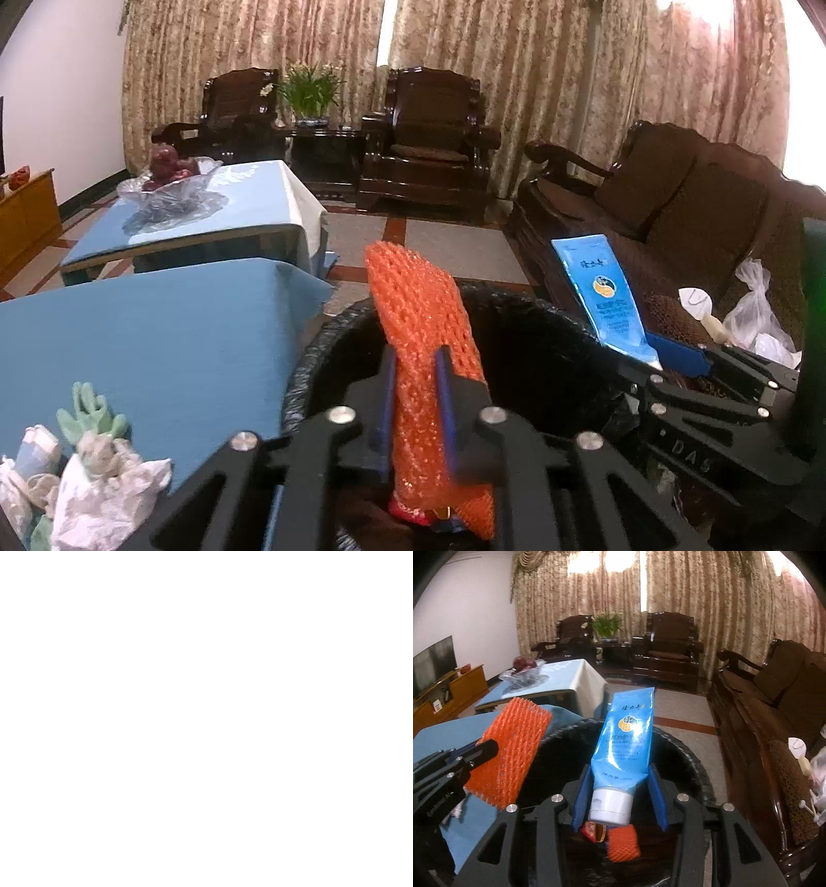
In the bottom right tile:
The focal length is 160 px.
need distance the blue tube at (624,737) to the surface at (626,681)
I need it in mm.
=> 1948 millimeters or so.
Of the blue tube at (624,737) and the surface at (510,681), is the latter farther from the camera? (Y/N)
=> Y.
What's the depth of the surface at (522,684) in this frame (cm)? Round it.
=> About 64 centimeters.
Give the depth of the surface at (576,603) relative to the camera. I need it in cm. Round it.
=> Roughly 212 centimeters.
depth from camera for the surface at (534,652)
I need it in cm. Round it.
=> That's 300 centimeters.
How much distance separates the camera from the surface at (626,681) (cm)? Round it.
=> It's 199 centimeters away.
